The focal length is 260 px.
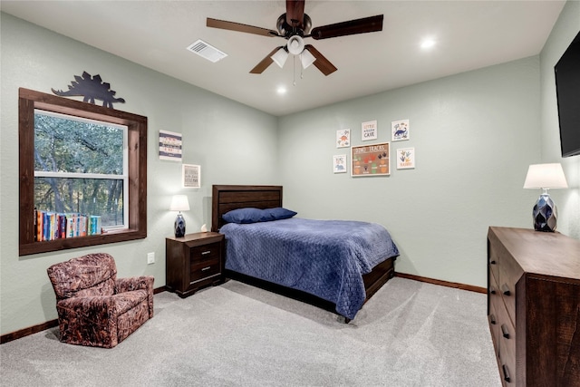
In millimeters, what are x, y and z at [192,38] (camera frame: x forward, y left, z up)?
(2541, 962, 1530)

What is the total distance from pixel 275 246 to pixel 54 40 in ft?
9.79

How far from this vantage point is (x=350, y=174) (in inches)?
166

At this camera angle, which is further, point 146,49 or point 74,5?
point 146,49

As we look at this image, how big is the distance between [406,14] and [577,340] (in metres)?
2.40

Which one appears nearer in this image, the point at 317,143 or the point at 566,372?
the point at 566,372

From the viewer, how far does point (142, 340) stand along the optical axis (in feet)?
7.02

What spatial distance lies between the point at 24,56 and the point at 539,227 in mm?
4642

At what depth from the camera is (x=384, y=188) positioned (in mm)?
3879

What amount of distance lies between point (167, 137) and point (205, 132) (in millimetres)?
614

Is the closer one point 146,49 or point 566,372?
point 566,372

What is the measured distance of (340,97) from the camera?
4137mm

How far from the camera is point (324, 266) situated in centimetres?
260

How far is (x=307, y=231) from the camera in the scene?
307 cm

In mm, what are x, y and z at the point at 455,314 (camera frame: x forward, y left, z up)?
(2570, -1652, -1213)

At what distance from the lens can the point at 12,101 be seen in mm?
2191

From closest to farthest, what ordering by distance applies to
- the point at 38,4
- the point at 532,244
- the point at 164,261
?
the point at 532,244
the point at 38,4
the point at 164,261

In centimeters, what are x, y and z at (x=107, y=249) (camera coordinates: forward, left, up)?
(279, 198, -61)

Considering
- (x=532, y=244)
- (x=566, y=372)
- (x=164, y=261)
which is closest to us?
(x=566, y=372)

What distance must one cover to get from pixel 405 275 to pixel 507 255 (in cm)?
246

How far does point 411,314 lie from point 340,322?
754 millimetres

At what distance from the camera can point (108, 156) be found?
2.99m

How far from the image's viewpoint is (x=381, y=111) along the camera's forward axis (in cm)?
391
